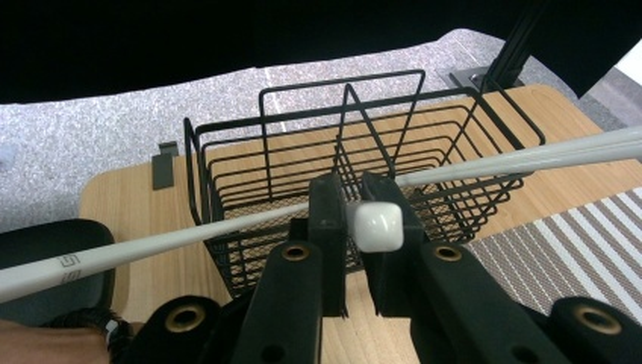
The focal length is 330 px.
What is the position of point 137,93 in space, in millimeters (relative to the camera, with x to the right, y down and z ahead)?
(-747, -359, 1334)

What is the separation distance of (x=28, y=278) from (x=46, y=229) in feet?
0.767

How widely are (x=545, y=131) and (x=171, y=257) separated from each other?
1.464 feet

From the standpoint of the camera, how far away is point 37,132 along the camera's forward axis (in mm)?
1186

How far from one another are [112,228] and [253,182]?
0.448 feet

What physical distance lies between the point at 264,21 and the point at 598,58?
113.3 centimetres

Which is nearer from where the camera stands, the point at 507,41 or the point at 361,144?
the point at 361,144

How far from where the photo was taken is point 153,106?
129.2 centimetres

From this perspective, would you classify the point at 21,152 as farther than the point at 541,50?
No

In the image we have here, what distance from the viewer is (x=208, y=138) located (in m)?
1.212

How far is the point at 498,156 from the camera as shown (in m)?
0.203

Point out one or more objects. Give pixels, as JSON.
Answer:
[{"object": "basket", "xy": [341, 129]}]

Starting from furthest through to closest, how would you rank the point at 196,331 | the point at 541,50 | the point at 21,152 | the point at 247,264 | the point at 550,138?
the point at 541,50 → the point at 21,152 → the point at 550,138 → the point at 247,264 → the point at 196,331

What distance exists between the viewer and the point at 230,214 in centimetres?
31.3

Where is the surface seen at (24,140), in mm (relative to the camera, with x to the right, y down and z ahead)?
(-1053, -147, 1164)

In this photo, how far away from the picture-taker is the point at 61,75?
3.126ft

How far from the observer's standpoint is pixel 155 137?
47.35 inches

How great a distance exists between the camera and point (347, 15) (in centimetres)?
110.9
